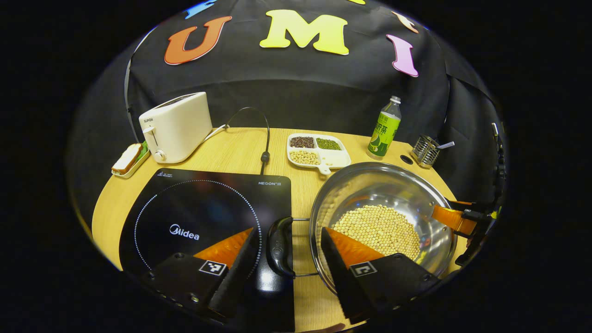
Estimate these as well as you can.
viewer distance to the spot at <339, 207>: 20 cm
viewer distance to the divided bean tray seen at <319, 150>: 34 cm
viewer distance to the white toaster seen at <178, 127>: 25 cm
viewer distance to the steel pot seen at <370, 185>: 22 cm
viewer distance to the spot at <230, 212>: 17 cm
